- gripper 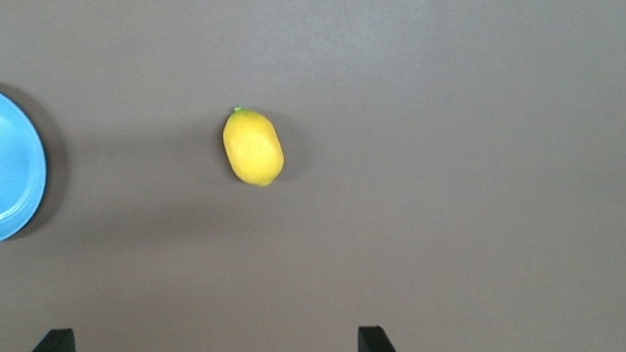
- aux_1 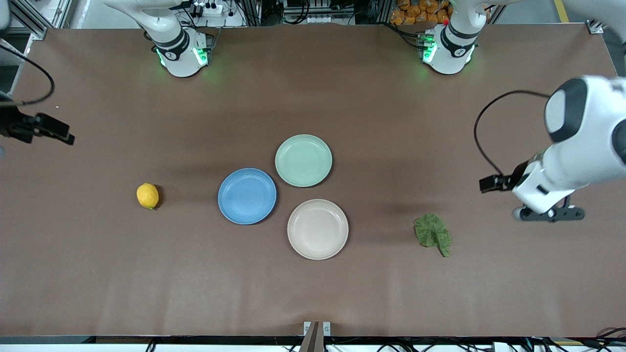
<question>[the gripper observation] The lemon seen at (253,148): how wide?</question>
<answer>Maybe 6.3 cm.</answer>
